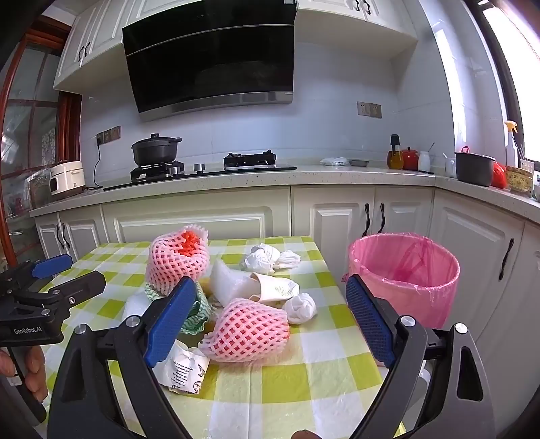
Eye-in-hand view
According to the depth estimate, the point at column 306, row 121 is 110.0 cm from the camera.
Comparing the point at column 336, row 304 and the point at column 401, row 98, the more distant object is the point at column 401, row 98.
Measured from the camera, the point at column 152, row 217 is 65.7 cm away.
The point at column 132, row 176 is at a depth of 79.1 cm.
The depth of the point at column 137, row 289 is 38.0 cm.
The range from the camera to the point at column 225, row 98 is 95.6 cm.
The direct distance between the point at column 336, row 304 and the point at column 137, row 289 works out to 41.8 cm.
